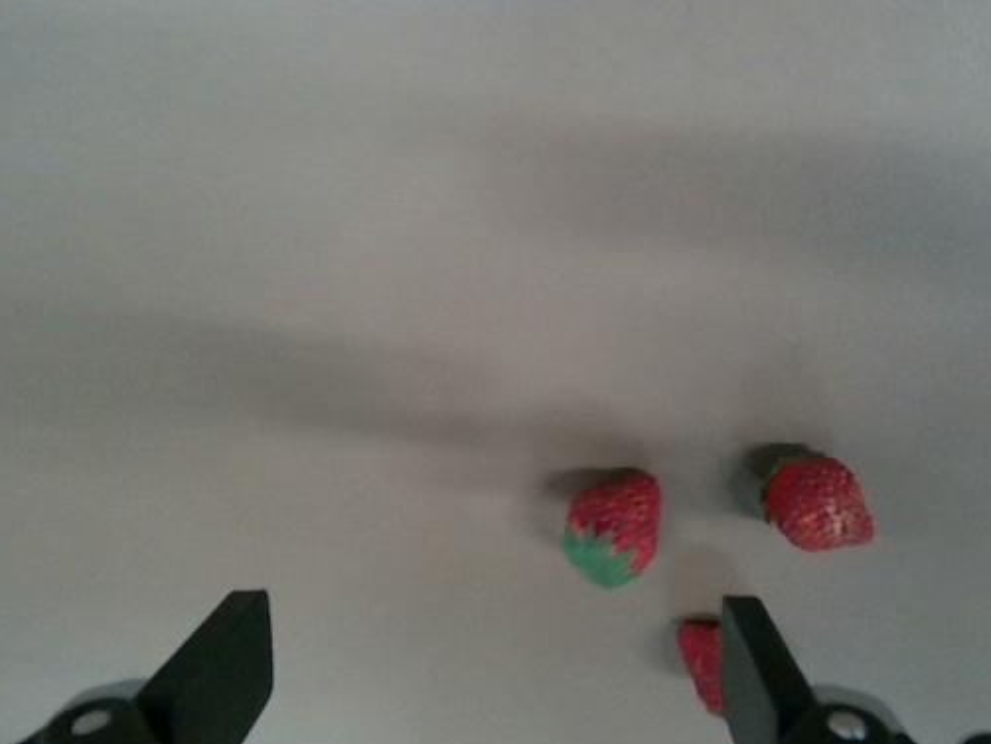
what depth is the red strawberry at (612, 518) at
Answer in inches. approximately 9.5 in
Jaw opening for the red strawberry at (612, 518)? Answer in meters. approximately 0.028 m
